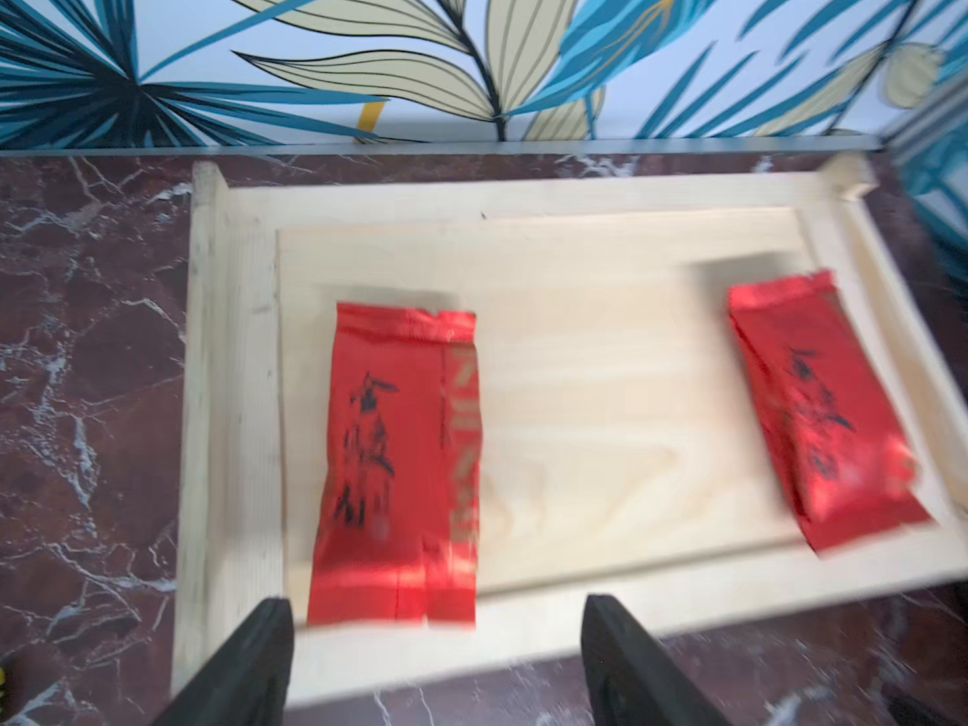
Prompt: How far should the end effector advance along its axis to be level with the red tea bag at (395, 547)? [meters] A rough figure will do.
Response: 0.04 meters

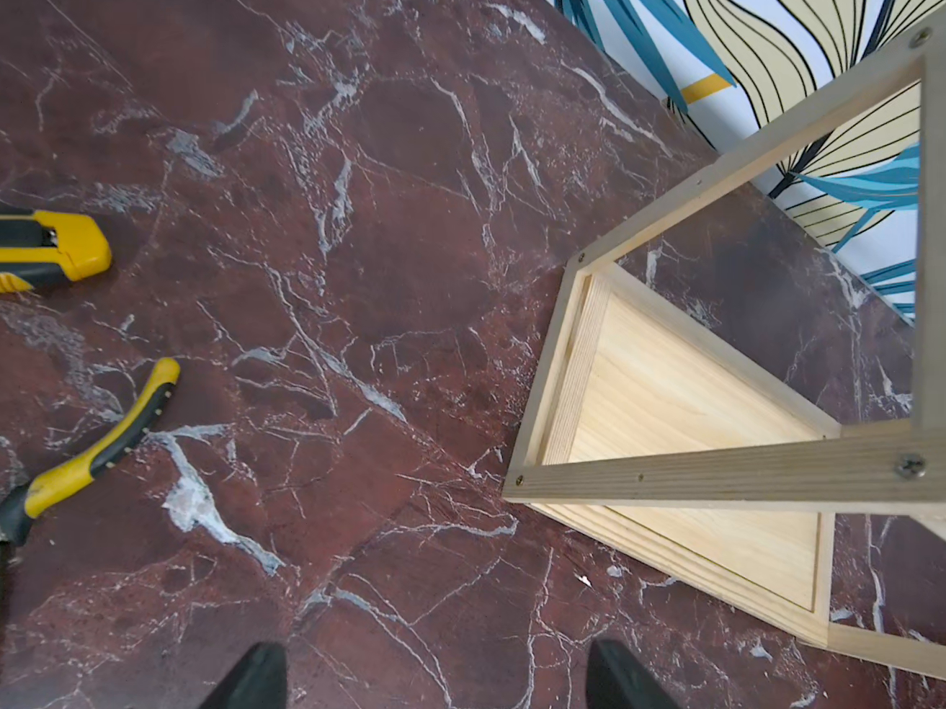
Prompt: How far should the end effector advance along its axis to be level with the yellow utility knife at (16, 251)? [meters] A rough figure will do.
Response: 0.16 meters

